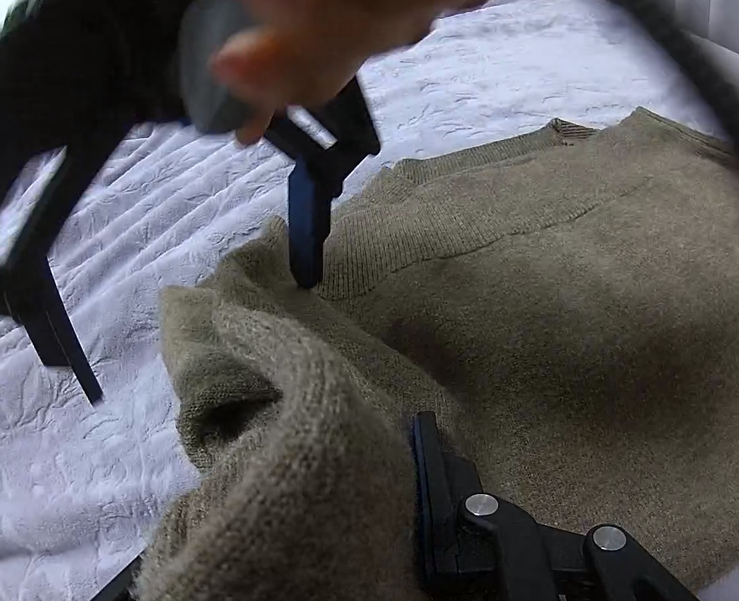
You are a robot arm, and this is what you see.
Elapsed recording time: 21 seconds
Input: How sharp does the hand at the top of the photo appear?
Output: Blurred and out of focus
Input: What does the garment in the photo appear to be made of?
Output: The garment appears to be made of soft knitted yarn.
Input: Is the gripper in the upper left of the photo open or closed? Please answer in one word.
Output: Open
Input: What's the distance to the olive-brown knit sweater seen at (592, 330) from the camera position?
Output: 5.9 in
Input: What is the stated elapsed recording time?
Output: The stated elapsed recording time is 21 seconds.
